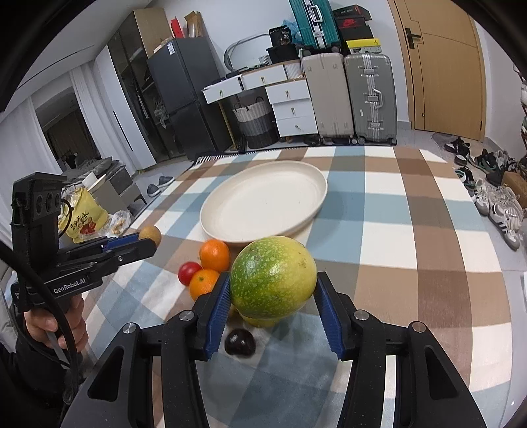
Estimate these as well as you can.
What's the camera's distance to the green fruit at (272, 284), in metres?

0.091 m.

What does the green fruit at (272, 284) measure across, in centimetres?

4.9 cm.

